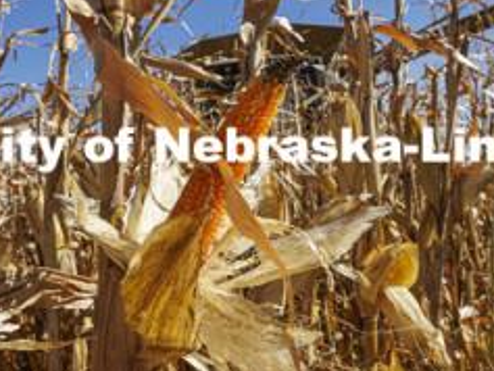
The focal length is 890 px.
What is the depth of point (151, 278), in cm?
49.7
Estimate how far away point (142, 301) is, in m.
0.500
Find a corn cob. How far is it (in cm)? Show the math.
Position in the image: (192, 234)
Endpoints: (144, 355), (272, 69)
Size in pixels = √((272 - 144)² + (355 - 69)²) = 313 px
Real size ≈ 17.6 cm
Distance from the camera = focal length · real size / size in pixels = 890 · 17.6 / 313 = 50.0 cm
